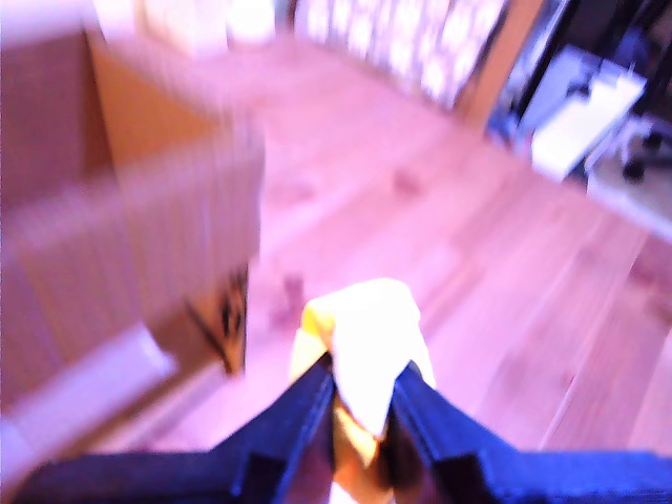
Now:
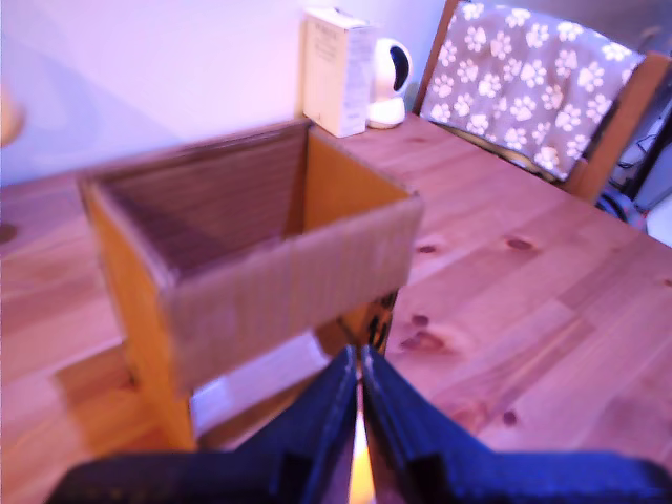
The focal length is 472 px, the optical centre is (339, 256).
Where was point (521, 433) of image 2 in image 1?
hidden
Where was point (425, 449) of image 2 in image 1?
on the gripper
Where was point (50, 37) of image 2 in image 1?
out of view
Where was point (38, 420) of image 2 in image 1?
out of view
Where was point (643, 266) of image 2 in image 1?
[531, 198]
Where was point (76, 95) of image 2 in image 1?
out of view
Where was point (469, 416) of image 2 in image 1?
hidden
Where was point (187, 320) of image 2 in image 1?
out of view
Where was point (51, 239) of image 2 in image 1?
out of view
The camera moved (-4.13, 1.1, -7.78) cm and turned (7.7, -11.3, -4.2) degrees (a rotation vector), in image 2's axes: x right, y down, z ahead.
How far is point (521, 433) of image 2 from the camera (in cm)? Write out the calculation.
Match in image 1: hidden, so can't triangulate
Depth by eye ~ 34.7 cm
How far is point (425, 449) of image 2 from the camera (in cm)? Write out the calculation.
Match in image 1: it moves with the camera, so can't triangulate
Depth by eye ~ 7.6 cm
